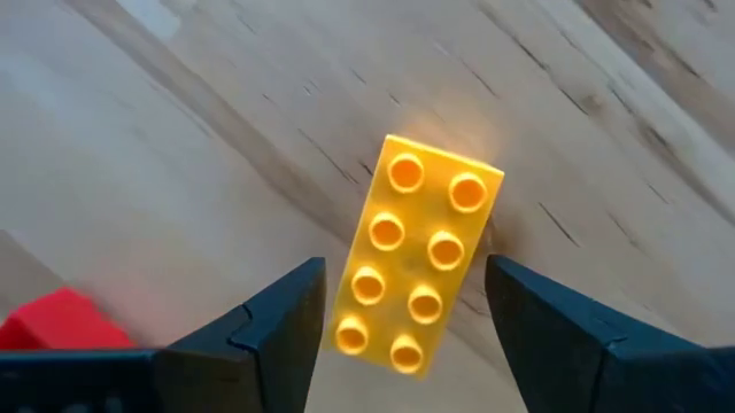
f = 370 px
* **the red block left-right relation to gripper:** left
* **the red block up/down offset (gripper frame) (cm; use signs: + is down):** 2
